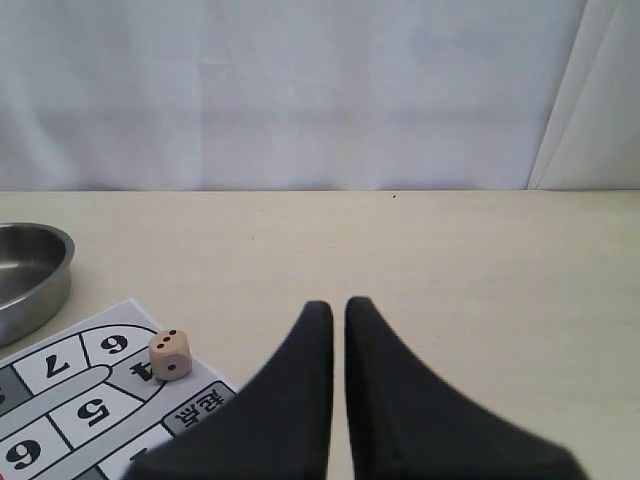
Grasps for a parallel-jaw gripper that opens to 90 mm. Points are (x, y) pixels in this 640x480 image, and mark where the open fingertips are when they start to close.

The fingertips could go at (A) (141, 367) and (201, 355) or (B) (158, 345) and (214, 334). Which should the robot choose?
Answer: A

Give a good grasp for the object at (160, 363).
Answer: [[137, 371], [204, 354]]

